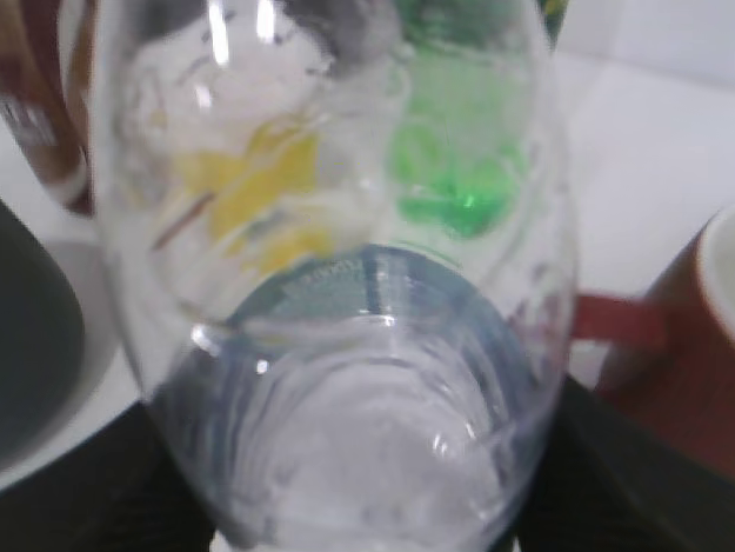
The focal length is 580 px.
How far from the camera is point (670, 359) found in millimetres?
144

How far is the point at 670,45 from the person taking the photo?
1.135 ft

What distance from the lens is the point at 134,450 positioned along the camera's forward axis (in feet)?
0.255

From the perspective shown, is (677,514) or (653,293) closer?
(677,514)

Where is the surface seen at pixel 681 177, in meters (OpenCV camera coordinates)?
(0.166, -0.052, 0.305)

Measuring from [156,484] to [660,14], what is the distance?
0.373 m

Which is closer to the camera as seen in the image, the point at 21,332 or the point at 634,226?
the point at 21,332

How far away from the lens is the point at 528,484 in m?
0.102

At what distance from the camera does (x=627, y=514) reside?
0.219 feet

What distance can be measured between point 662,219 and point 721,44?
13.3 centimetres

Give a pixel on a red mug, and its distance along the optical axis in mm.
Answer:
(699, 350), 134 mm

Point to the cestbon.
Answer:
(347,350)

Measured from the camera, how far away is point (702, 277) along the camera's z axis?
0.138 metres

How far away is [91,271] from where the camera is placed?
0.268 meters

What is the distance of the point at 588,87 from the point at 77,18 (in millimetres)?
281

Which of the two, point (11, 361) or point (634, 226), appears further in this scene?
point (634, 226)

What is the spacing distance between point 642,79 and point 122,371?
33.5 cm

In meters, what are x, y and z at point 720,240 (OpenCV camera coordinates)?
(0.091, -0.009, 0.149)

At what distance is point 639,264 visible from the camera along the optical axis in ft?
0.895
